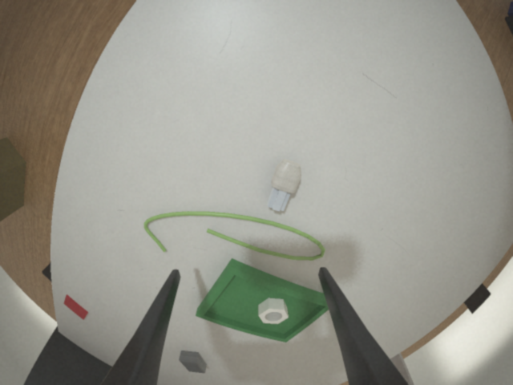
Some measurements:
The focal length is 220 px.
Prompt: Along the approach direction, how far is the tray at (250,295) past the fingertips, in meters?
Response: approximately 0.027 meters

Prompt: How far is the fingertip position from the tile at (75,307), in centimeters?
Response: approximately 32.7 centimeters

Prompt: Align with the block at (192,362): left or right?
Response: left

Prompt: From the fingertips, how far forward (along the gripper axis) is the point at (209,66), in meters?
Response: approximately 0.035 meters

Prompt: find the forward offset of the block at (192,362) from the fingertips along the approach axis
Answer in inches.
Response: approximately 0.4 inches

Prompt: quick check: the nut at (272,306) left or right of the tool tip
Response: right

